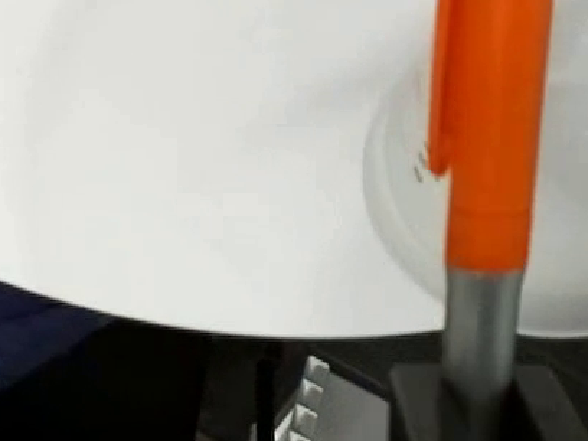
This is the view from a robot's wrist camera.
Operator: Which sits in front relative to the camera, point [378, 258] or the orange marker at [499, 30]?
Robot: the orange marker at [499, 30]
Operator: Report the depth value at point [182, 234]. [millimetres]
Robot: 427mm
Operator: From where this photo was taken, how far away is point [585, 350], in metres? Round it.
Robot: 1.26m
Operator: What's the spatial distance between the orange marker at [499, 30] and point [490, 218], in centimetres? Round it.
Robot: 3cm
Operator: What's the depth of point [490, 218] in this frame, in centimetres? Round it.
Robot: 15cm
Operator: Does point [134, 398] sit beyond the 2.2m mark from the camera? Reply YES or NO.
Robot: NO
